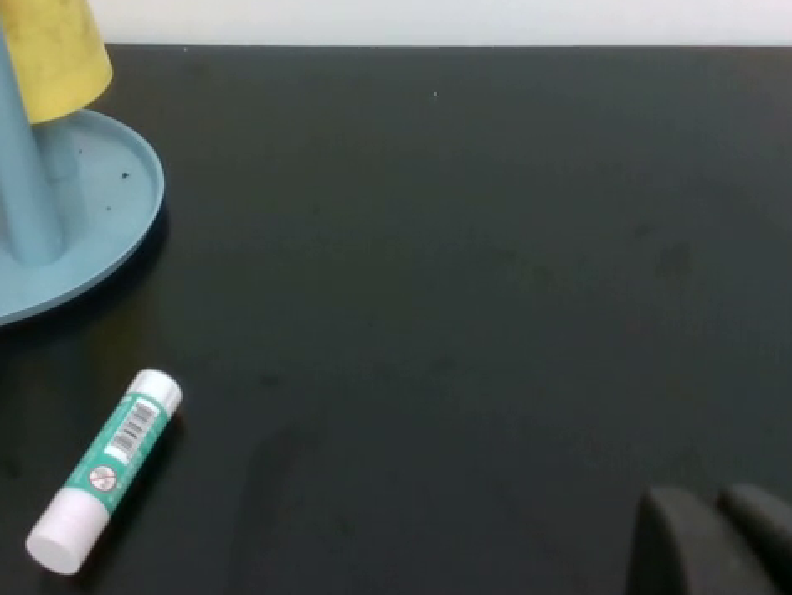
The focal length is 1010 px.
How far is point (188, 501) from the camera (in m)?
0.362
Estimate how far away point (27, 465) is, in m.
0.375
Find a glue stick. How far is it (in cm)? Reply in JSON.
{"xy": [64, 535], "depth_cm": 32.9}
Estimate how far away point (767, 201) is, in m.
0.493
